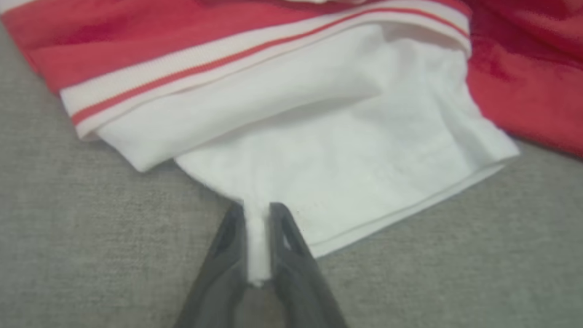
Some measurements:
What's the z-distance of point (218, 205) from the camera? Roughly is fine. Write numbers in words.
four inches
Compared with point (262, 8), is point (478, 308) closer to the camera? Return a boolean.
true
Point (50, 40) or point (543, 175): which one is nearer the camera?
point (50, 40)
